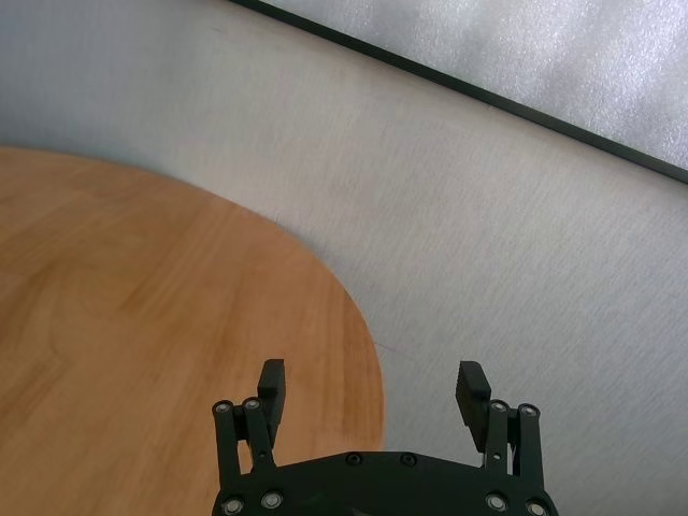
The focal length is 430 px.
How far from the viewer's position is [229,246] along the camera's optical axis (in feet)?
1.609

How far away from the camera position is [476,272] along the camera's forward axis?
0.542m

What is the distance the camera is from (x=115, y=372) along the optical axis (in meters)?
0.297

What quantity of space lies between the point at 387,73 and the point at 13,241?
40.9cm

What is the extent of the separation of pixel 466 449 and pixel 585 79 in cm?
53.4

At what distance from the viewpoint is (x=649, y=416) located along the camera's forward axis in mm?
557

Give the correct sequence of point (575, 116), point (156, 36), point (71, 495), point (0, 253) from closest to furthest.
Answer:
point (71, 495)
point (0, 253)
point (575, 116)
point (156, 36)

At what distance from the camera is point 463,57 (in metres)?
0.434

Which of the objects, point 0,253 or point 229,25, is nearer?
point 0,253

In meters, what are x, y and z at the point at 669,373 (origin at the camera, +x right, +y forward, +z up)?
(0.409, 0.527, -0.142)

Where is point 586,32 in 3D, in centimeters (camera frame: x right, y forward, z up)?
(23.0, 39.9, 21.7)

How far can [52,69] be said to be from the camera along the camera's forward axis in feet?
1.926

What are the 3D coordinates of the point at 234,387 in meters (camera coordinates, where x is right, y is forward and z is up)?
(-0.082, 0.320, -0.096)

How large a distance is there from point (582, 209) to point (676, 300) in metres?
0.158

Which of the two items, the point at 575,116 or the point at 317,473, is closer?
the point at 317,473

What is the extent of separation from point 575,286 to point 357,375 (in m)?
0.314

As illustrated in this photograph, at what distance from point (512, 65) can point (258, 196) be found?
34.4 centimetres

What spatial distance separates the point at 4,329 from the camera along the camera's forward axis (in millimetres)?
296

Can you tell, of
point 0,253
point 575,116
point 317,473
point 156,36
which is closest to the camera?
point 317,473

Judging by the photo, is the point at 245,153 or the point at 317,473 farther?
the point at 245,153

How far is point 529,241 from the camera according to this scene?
51.0 cm

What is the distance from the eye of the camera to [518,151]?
1.555ft

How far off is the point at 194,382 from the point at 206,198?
12.90 inches
